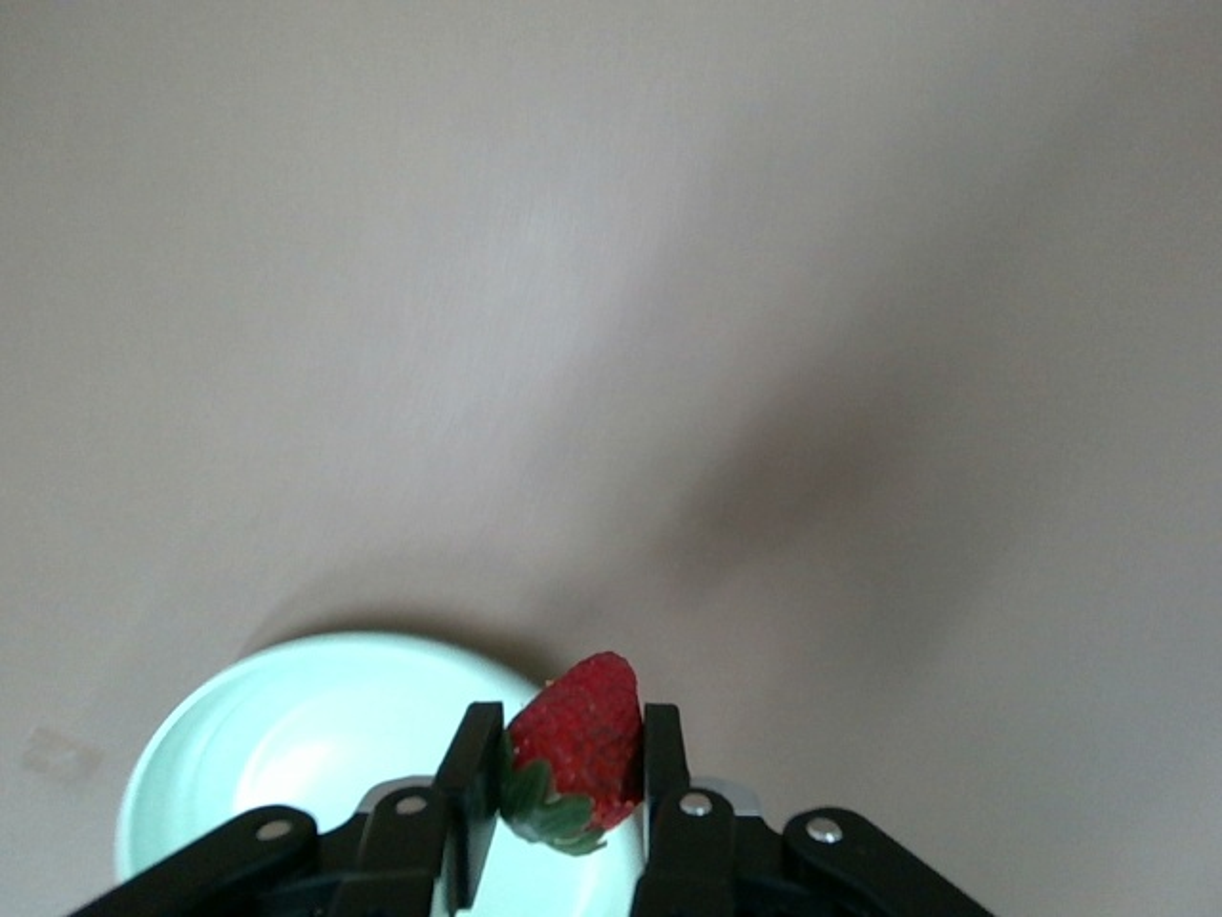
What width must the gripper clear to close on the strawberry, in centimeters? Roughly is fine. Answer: I'd put it at 3 centimeters.
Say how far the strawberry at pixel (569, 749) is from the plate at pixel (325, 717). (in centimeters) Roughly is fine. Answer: Roughly 19 centimeters.
